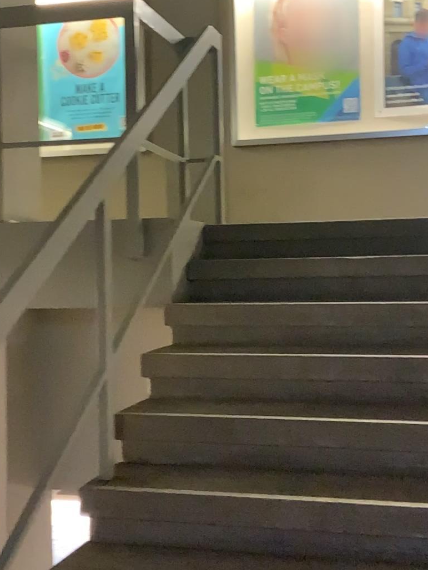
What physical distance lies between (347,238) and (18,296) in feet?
6.62

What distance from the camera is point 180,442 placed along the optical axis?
281cm

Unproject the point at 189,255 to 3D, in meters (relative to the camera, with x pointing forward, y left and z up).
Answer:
(3.77, 0.11, 0.13)

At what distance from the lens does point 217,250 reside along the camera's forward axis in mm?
3799

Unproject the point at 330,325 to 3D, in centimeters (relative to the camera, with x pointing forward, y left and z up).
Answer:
(328, -43, -15)

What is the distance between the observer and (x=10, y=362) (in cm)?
390

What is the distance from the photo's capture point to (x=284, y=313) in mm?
3349

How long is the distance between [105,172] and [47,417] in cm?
152

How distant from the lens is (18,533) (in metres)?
3.85

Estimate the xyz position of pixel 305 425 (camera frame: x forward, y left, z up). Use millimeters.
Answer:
(2772, -282, -434)

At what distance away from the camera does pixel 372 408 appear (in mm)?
2839

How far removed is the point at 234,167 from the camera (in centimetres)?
435

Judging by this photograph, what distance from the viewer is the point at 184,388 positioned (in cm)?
309

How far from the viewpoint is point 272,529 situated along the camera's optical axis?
2462 mm
